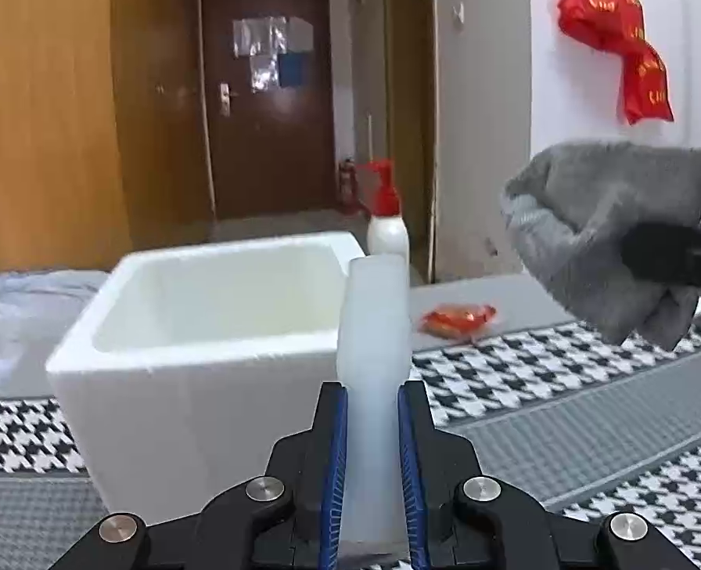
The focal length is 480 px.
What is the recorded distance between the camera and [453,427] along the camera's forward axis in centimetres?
39.5

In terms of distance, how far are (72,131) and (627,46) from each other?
69.73 inches

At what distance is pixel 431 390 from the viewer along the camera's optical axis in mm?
448

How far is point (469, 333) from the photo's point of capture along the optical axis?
0.519 meters

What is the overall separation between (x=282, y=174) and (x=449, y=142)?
6.956 ft

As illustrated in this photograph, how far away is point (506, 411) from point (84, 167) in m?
1.369

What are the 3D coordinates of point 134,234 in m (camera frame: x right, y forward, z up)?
(-0.699, 1.445, 0.159)

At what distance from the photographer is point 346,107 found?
379.1cm

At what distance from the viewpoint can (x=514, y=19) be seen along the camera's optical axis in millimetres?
1344

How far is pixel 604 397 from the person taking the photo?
40.4cm

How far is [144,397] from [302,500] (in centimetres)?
15.2

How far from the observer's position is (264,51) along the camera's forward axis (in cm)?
348.4

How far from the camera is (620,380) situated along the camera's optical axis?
425mm

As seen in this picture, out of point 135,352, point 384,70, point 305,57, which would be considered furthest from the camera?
point 305,57

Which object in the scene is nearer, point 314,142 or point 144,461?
point 144,461

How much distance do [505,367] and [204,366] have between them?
13.76 inches

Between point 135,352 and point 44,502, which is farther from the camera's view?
point 44,502

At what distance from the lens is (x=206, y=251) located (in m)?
0.351

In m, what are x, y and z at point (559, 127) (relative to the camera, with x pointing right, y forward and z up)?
(0.678, 1.402, 0.511)

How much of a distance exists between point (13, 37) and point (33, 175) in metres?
0.451

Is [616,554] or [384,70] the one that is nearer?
[616,554]

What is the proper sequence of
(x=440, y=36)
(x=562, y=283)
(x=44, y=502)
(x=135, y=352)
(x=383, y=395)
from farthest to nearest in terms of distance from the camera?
(x=440, y=36), (x=44, y=502), (x=135, y=352), (x=562, y=283), (x=383, y=395)

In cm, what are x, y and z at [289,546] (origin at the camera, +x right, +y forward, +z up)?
(-1.1, 7.3, -4.4)
